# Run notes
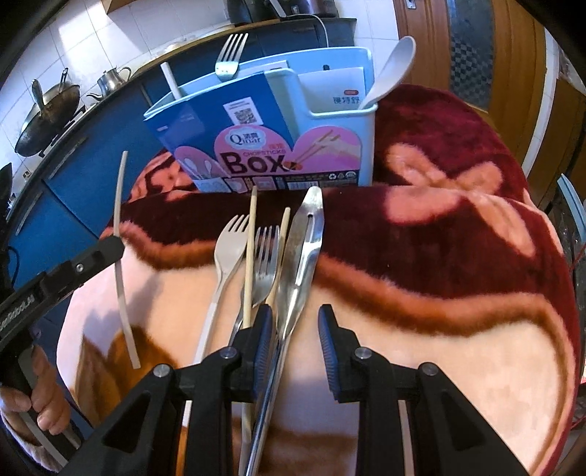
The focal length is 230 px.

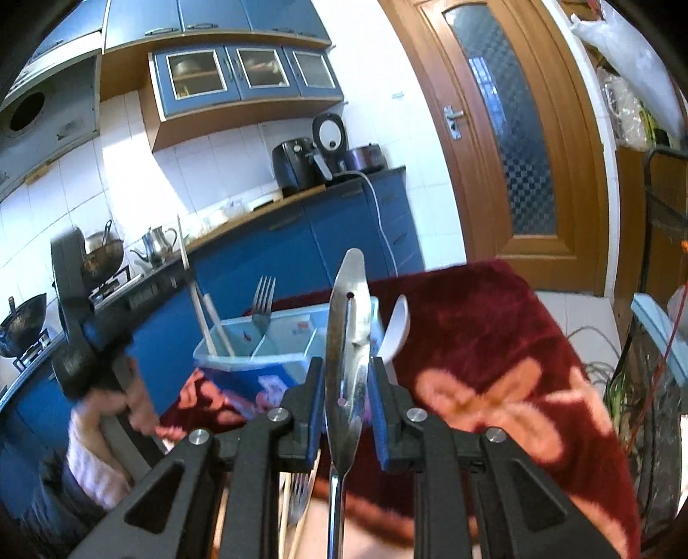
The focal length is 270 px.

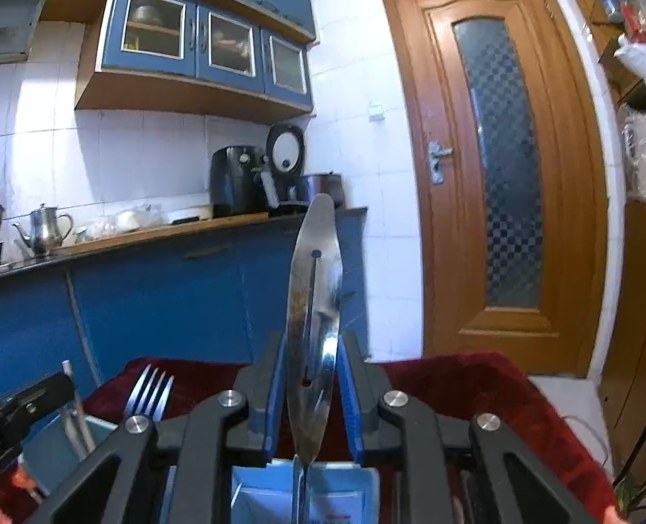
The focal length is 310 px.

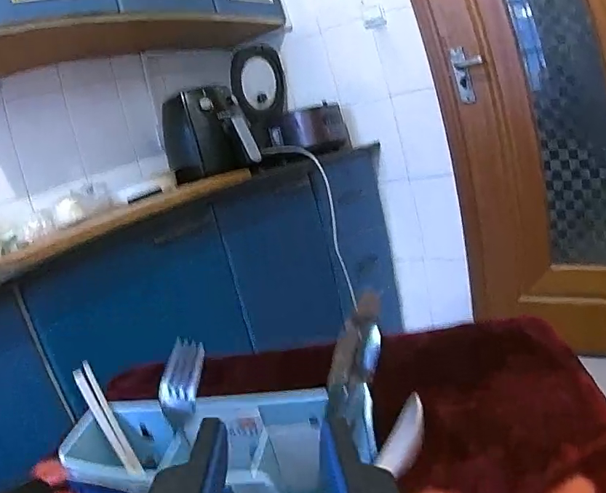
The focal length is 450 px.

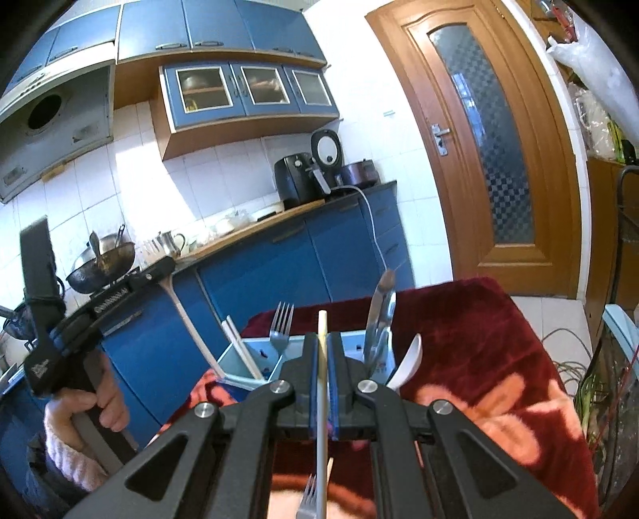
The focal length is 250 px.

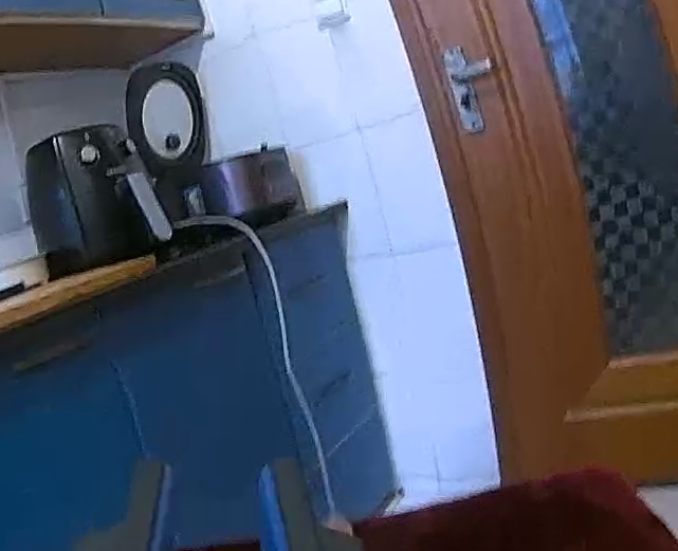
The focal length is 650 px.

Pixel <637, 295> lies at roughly 50.8 inches from the camera.
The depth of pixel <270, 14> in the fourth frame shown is 58.5 inches.
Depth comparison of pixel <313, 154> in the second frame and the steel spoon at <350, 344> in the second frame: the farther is pixel <313, 154> in the second frame.
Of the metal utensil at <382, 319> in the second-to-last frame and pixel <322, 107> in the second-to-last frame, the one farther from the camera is pixel <322, 107> in the second-to-last frame.
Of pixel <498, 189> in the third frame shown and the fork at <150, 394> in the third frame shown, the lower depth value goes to the fork at <150, 394> in the third frame shown.
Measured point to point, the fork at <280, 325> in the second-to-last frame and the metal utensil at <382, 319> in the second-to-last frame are 4.4 inches apart.
